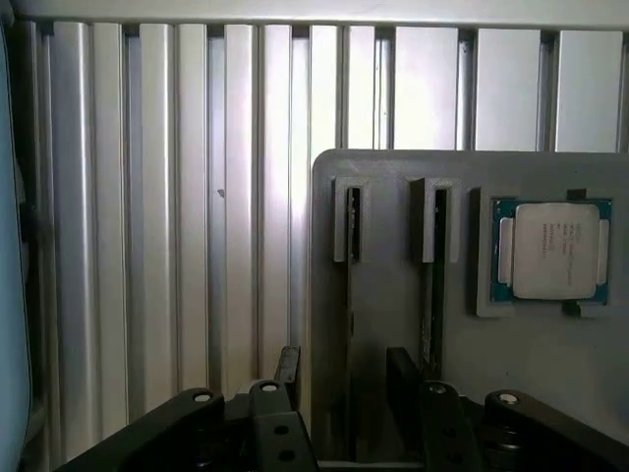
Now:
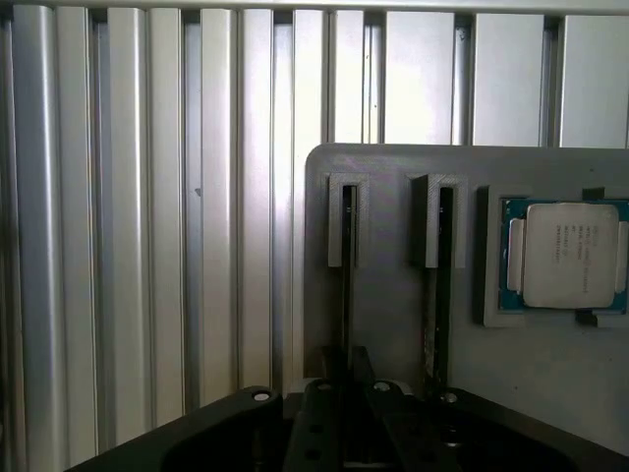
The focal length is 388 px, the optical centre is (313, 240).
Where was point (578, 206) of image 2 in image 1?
[562, 205]
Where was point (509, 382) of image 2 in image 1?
[502, 365]
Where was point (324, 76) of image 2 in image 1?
[338, 87]
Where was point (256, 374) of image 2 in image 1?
[273, 361]
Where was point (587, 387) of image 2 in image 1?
[571, 370]
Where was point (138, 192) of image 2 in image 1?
[166, 192]
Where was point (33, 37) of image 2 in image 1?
[71, 50]
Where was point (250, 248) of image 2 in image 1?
[269, 244]
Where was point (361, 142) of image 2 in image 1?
[371, 146]
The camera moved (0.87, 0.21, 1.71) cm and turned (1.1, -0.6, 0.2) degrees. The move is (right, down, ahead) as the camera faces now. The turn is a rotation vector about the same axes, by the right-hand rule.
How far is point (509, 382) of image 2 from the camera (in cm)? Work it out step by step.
In image 1: (502, 365)
Lens distortion: small
Corrected for the turn = (502, 365) rotated by (-1.1, 0.6, -0.2) degrees = (509, 373)
Disparity in y = 373 − 382 = -9 px, too small to triangulate
Depth ≈ 16.8 cm
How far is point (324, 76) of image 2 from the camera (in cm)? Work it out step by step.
In image 1: (338, 87)
Lens distortion: small
Corrected for the turn = (338, 87) rotated by (-1.1, 0.6, -0.2) degrees = (341, 95)
Disparity in y = 95 − 76 = 19 px
Pixels from centre = 95 − 240 = -145 px
Depth = (focal length × move down − pixels from centre × move ahead) / disparity = (388 × 0.21 − (-145) × 1.71) / 19 = (81.48 − (-247.95)) / 19 = 329.43 / 19 = 17.3 cm
